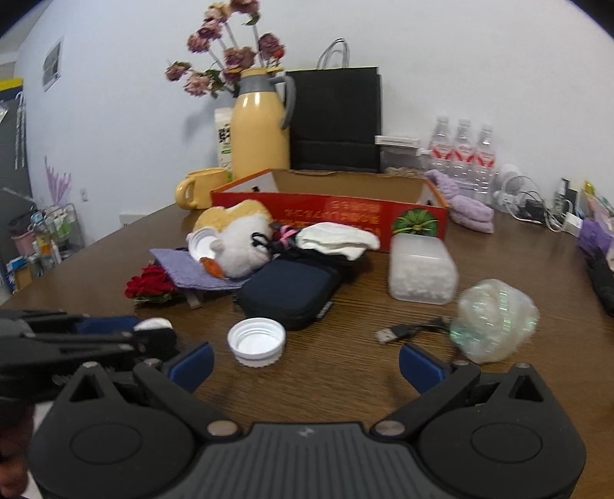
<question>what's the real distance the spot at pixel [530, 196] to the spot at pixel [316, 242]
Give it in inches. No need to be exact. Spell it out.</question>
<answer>Twenty-eight inches</answer>
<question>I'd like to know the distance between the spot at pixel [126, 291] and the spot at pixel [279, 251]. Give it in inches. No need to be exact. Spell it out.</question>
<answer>Six inches</answer>
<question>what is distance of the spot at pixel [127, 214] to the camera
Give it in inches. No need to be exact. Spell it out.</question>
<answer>Forty-seven inches</answer>
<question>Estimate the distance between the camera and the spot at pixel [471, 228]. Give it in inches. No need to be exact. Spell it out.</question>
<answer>Eighteen inches</answer>
